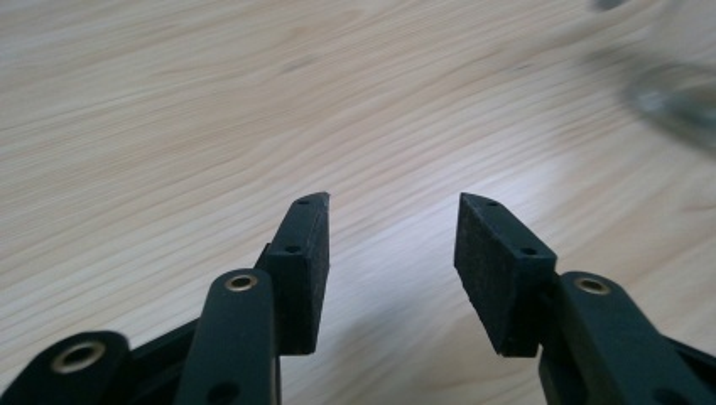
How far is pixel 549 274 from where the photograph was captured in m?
0.075

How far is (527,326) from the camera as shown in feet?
0.257

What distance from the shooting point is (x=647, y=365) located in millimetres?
52

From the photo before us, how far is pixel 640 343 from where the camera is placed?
5.6 cm

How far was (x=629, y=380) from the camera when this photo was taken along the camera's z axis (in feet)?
0.161

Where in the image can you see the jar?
(674, 97)

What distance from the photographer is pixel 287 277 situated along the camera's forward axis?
0.078 metres
